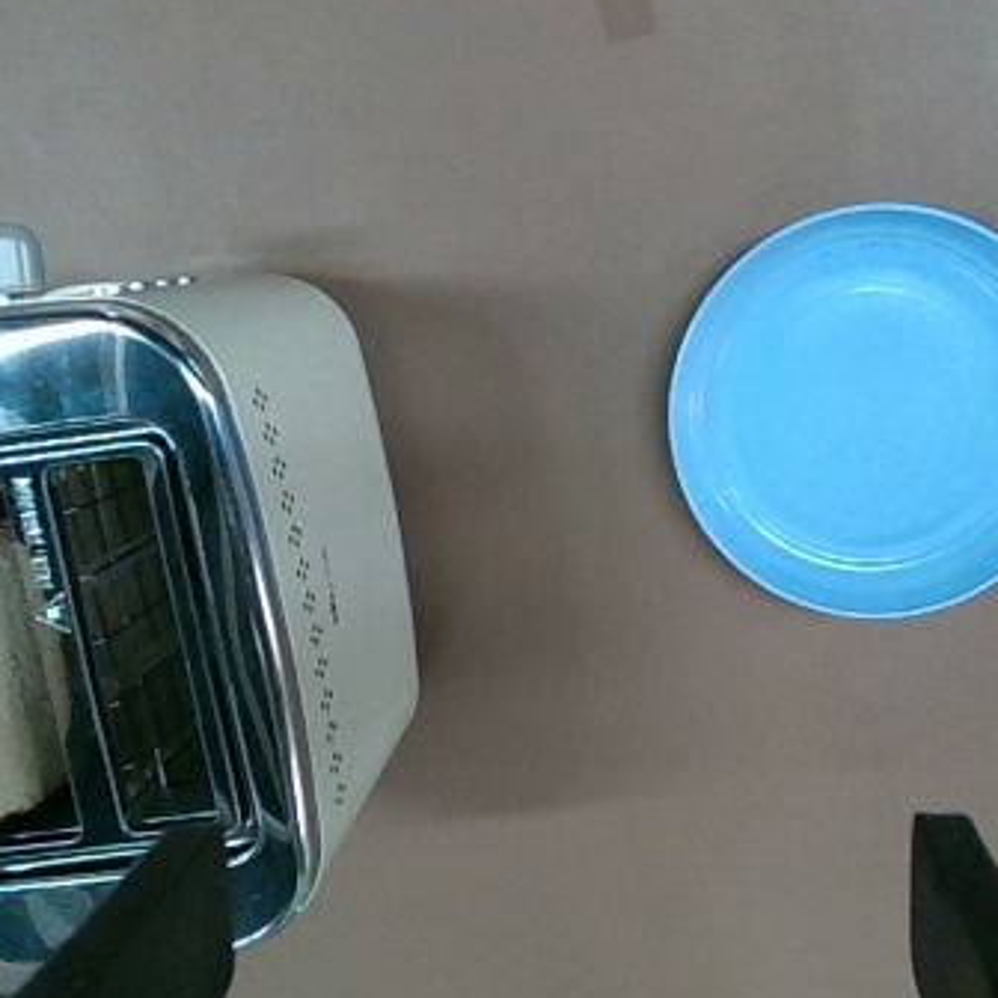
Input: With a reach of 25 cm from the fingertips, would the gripper be unable to touch the blue plate seen at (883, 375) without moving the arm? Reply YES or NO.
Output: YES
Input: Someone wants to drag the blue plate seen at (883, 375) to the toaster. Do they drag it right or left in the picture?
Output: left
Input: If the gripper has to reach the toaster, which way should it move vertically in the image, up or down?
Output: up
